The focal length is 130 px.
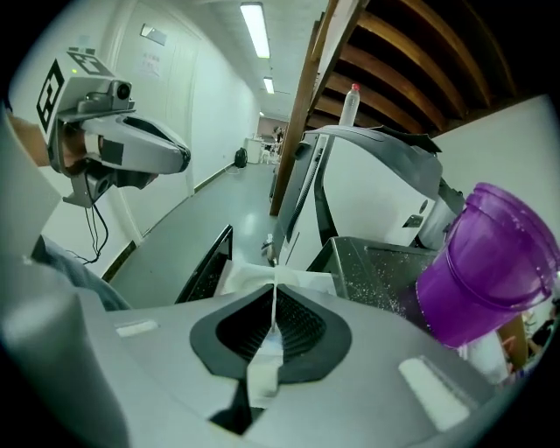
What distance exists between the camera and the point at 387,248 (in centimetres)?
18.1

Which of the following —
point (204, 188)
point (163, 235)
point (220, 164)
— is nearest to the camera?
point (163, 235)

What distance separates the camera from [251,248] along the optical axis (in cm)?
124.0

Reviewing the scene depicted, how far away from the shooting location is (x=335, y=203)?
0.414 meters

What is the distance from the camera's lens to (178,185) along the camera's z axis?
1583mm

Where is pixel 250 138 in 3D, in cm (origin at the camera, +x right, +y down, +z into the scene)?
(-83.2, -248.1, 366.3)

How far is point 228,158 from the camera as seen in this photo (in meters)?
3.082

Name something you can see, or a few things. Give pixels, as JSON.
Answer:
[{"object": "white tray", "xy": [301, 281]}]

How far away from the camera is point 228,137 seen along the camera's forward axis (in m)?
2.711

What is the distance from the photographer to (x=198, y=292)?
111 mm

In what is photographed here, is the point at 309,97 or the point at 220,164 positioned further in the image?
the point at 220,164

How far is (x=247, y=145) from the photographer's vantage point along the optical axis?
3.762 m

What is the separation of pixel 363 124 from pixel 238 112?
9.807ft

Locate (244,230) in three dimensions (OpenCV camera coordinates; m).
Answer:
(-0.367, 0.124, 1.433)

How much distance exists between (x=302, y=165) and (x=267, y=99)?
4.460 m

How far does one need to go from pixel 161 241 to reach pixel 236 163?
3072 mm

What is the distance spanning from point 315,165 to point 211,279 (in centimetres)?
52.1
